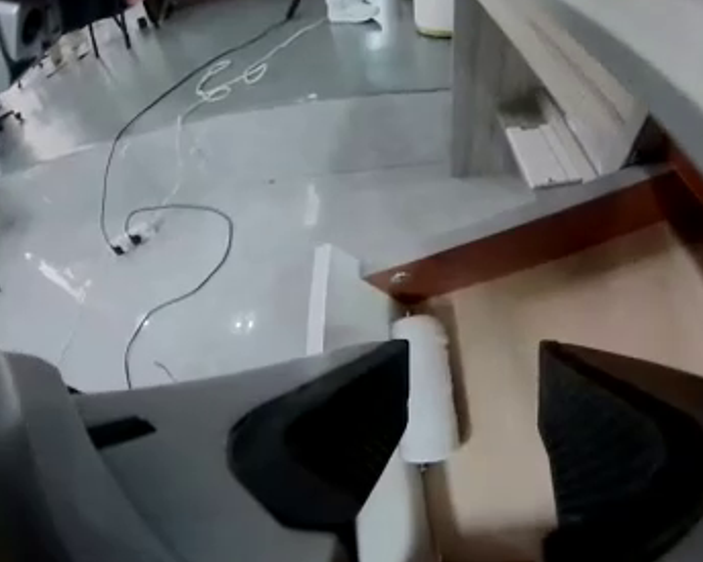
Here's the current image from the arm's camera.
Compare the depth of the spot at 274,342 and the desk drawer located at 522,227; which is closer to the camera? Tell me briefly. Looks like the desk drawer located at 522,227.
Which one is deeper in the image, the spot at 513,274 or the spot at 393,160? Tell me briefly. Probably the spot at 393,160.
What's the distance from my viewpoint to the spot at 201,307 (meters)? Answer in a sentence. That's 0.915 m.
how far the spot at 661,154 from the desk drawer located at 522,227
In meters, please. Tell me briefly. Estimated: 0.084 m.
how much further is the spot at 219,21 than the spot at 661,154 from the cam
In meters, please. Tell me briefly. About 1.438 m.
